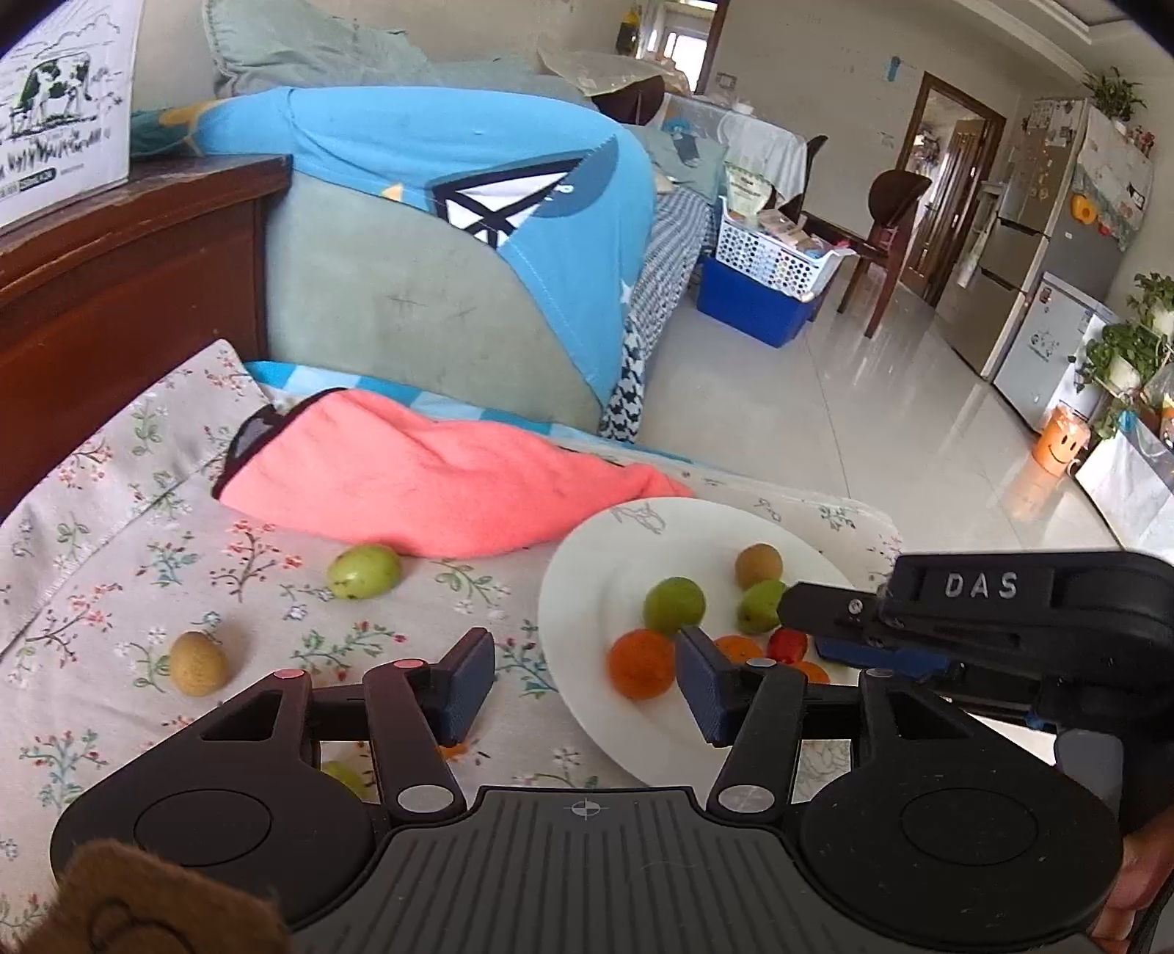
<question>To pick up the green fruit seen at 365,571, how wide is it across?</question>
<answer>2.6 centimetres</answer>
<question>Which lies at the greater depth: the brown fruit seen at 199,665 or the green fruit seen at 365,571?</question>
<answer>the green fruit</answer>
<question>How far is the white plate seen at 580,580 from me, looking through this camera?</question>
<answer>28.1 centimetres</answer>
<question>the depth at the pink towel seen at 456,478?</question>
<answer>30.4 centimetres</answer>
